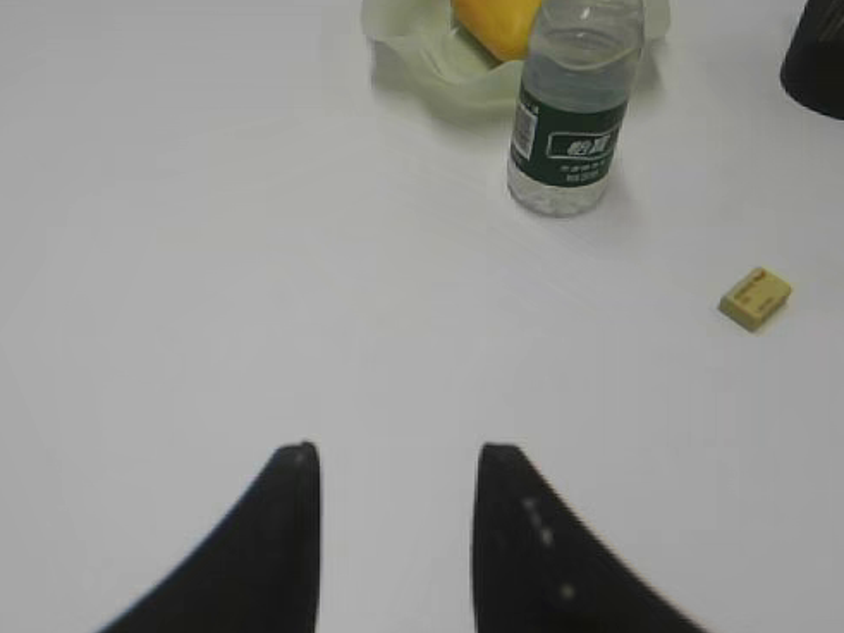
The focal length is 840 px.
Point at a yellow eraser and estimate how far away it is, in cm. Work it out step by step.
Position in the image: (760, 293)
Opposite edges: (734, 319), (776, 277)
Size in pixels = sqrt((776 - 734)**2 + (319 - 277)**2) = 59 px
Real size ~ 3.2 cm
Depth = focal length * real size / size in pixels = 840 * 3.2 / 59 = 45.6 cm
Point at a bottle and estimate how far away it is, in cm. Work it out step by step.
Position in the image: (588, 26)
Opposite edges: (529, 40), (636, 66)
Size in pixels = sqrt((636 - 529)**2 + (66 - 40)**2) = 110 px
Real size ~ 5.5 cm
Depth = focal length * real size / size in pixels = 840 * 5.5 / 110 = 42.0 cm
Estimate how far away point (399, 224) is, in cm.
49.1
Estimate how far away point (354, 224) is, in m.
0.491
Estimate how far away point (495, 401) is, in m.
0.410
